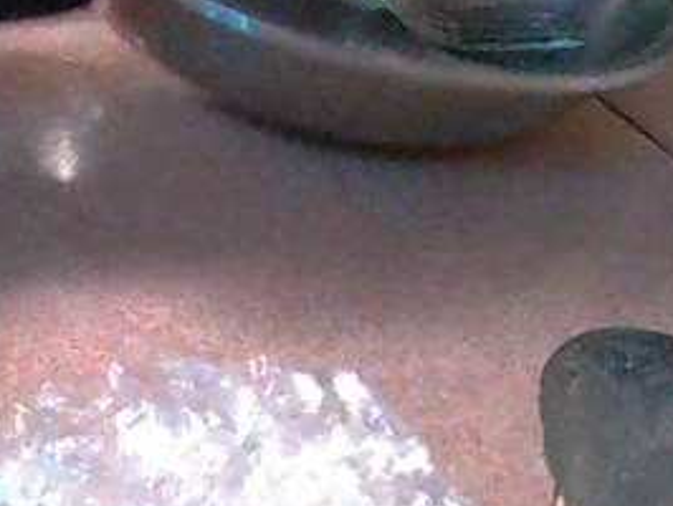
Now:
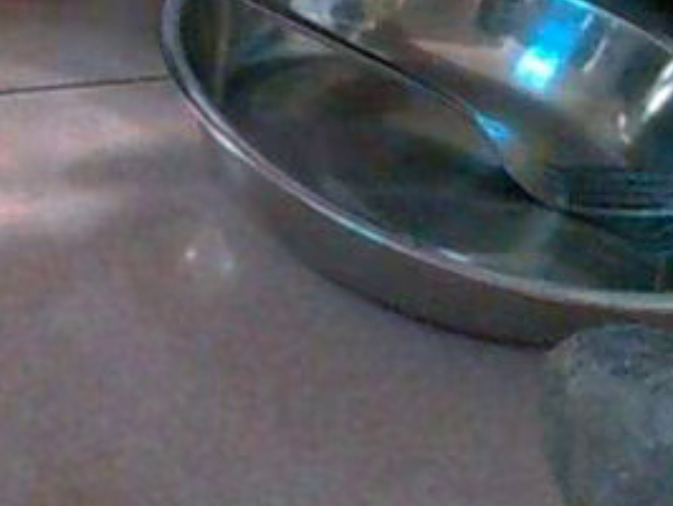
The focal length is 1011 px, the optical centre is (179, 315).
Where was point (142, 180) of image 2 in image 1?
[24, 21]
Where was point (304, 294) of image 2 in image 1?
[191, 121]
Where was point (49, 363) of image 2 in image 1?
out of view
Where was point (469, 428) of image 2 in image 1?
[357, 238]
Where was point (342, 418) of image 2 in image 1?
[229, 233]
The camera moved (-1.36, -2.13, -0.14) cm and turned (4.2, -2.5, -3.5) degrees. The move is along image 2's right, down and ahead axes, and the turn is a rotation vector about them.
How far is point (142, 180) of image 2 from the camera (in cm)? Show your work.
Match in image 1: (24, 21)
Lens distortion: small
Without the rotation = (24, 21) rotated by (-4.2, 2.5, 3.5) degrees = (87, 94)
Shift in y = 94 - 180 = -86 px
Pixels from centre = 94 - 315 = -221 px
Depth = (focal length * move down - pixels from centre * move ahead) / shift = (1011 * (-2.13) - (-221) * (-0.14)) / (-86) = (-2153.43 - 30.94) / (-86) = -2184.37 / (-86) = 25.4 cm
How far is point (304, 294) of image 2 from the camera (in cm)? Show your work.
Match in image 1: (191, 121)
Lens distortion: small
Without the rotation = (191, 121) rotated by (-4.2, 2.5, 3.5) degrees = (244, 199)
Shift in y = 199 - 294 = -95 px
Pixels from centre = 199 - 315 = -116 px
Depth = (focal length * move down - pixels from centre * move ahead) / shift = (1011 * (-2.13) - (-116) * (-0.14)) / (-95) = (-2153.43 - 16.24) / (-95) = -2169.67 / (-95) = 22.8 cm
